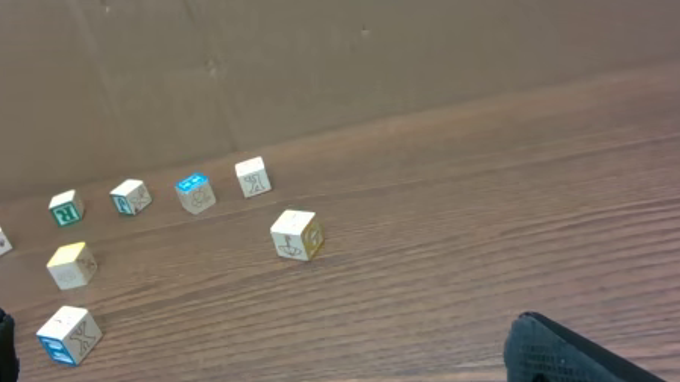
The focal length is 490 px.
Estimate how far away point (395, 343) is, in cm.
30.8
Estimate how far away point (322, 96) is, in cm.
61.0
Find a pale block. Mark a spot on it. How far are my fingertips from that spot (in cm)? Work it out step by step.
Where the fingertips would meet: pixel (270, 336), depth ≈ 9.5 cm
Pale block: pixel (69, 337), depth ≈ 37.0 cm
Forward = object depth - fingertip depth = 37.0 - 9.5 = 27.5 cm
Right of the fingertips ≈ -15.3 cm
Down from the fingertips ≈ 10.3 cm
Straight-line distance = √(forward² + right² + down²) = √(27.5² + (-15.3)² + 10.3²) = 33.1 cm
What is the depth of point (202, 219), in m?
0.524
